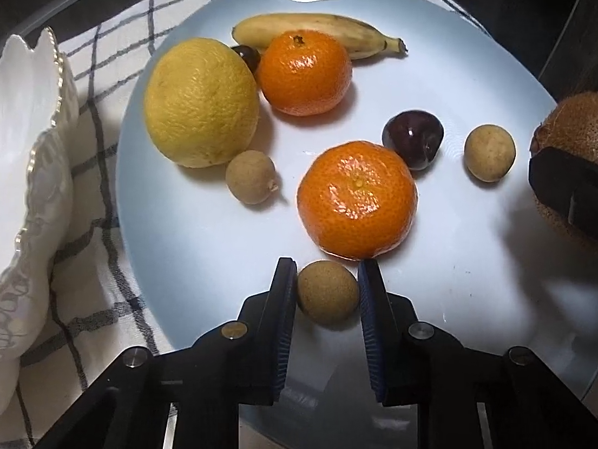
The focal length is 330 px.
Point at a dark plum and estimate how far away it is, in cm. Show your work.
Position in the image: (413, 139)
Edges: (394, 116), (435, 154)
Apparent size = sqrt((435 - 394)^2 + (154 - 116)^2) = 56 px
True size: about 2.6 cm
Depth = focal length * true size / apparent size = 330 * 2.6 / 56 = 15.3 cm
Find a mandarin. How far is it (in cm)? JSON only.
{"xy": [357, 199], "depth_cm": 11.5}
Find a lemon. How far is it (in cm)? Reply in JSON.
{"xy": [201, 109], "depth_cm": 12.3}
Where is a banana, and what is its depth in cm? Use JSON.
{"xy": [340, 30], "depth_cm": 17.7}
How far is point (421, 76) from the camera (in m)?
0.190
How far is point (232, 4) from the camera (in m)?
0.212
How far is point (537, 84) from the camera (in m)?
0.159
